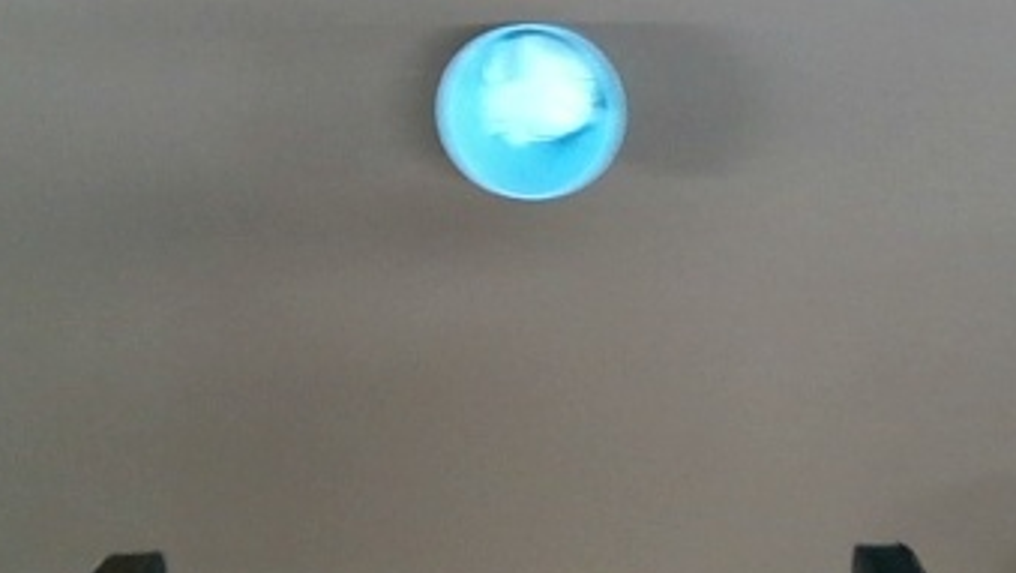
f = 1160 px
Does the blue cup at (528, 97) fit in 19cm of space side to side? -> yes
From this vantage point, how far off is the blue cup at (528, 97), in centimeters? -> 57.5cm
